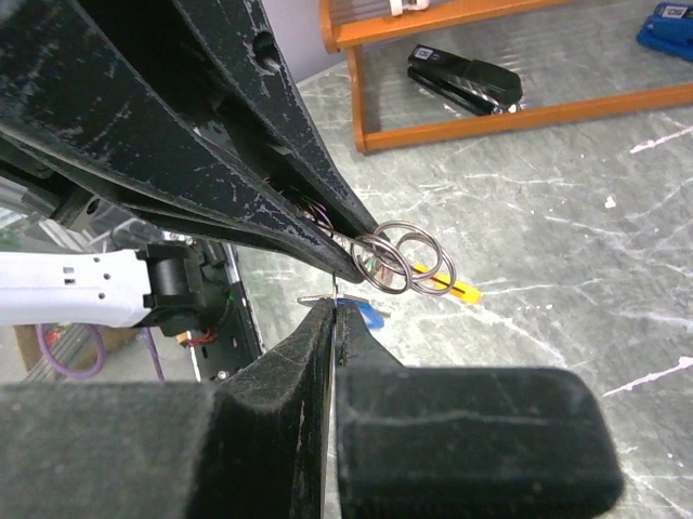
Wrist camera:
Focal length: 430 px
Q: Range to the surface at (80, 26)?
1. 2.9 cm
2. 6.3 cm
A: 2
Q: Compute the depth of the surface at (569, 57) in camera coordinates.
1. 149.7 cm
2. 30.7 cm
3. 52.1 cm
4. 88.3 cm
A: 3
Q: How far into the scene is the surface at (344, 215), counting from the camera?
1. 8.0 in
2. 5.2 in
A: 2
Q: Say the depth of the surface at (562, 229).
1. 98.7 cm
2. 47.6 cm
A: 2
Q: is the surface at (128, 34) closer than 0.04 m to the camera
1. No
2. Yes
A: 1
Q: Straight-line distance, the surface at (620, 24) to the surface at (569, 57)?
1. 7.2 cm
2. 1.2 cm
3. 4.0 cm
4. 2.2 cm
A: 1
